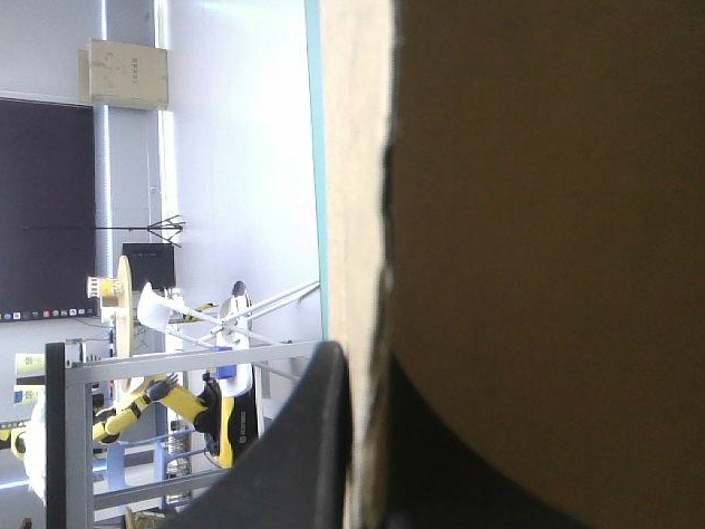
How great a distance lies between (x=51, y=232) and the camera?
11.148 ft

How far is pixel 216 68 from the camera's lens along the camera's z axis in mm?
3108

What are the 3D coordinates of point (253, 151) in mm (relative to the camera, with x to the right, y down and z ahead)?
(-483, -555, 2668)

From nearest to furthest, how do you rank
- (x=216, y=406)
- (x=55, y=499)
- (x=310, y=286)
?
1. (x=55, y=499)
2. (x=310, y=286)
3. (x=216, y=406)

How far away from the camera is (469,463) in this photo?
73 millimetres

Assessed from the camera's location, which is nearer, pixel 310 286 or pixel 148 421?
pixel 310 286

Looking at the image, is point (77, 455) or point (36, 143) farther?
point (36, 143)

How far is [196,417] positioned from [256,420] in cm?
40.5

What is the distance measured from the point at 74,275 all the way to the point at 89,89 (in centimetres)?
117.3

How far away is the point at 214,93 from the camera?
3153 mm

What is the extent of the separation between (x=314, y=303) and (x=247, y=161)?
3.076 feet

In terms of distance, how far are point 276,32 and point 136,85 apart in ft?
5.144

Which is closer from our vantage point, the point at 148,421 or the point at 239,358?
the point at 239,358

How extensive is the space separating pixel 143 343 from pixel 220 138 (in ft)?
4.086

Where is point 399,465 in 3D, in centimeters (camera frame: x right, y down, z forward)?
(0.6, 2.6, 7.3)

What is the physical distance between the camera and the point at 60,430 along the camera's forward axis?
1260mm

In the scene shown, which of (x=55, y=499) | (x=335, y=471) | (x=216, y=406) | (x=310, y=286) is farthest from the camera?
(x=216, y=406)

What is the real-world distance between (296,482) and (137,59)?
13.190 ft

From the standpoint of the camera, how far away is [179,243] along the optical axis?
12.512 ft

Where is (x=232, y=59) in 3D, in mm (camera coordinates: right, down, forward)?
(-639, -1094, 2897)

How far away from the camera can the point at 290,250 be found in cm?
235.5

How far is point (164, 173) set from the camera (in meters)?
3.709

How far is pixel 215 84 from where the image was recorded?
313.2cm
